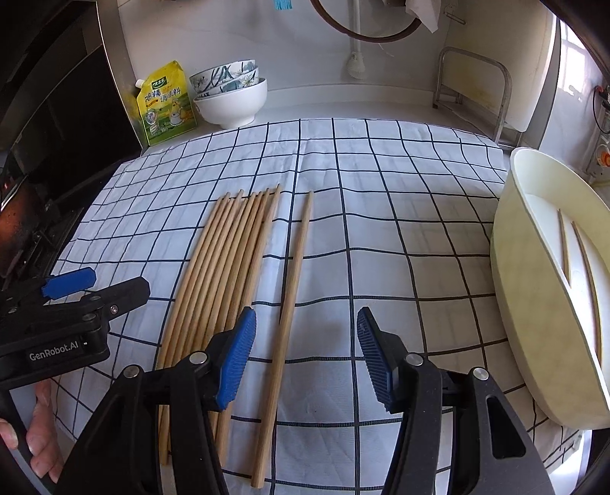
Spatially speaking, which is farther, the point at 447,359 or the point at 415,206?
the point at 415,206

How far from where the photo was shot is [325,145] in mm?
277

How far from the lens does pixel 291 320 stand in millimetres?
148

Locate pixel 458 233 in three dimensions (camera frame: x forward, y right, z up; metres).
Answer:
(0.178, 0.137, 0.023)

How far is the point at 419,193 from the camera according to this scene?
211 mm

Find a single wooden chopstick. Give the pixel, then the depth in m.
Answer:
(294, 274), 0.165 m

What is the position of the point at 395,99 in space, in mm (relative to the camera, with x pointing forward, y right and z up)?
(401, 196, 354)

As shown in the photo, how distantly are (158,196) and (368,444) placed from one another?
33.3 cm

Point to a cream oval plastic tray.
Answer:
(511,267)

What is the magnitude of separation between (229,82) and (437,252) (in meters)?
0.364

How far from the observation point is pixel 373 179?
230 mm

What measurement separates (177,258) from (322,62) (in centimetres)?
45.2

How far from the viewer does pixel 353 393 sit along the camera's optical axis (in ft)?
0.376

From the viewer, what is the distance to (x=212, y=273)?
172 millimetres

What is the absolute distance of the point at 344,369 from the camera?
0.124m

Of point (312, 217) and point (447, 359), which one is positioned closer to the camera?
point (447, 359)

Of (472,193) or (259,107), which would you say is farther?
(259,107)

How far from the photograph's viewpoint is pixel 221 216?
21.0cm

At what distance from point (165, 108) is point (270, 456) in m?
0.577
